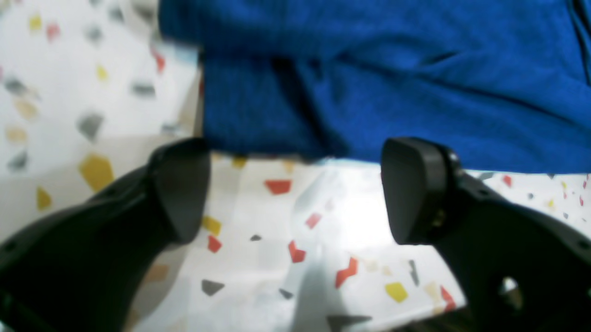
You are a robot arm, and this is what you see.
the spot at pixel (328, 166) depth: 14.1 cm.
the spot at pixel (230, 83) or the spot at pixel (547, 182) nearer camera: The spot at pixel (230, 83).
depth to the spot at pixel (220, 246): 11.7 cm.
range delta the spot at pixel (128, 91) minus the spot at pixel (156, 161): 4.0 cm.
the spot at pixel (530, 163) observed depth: 20.1 cm.
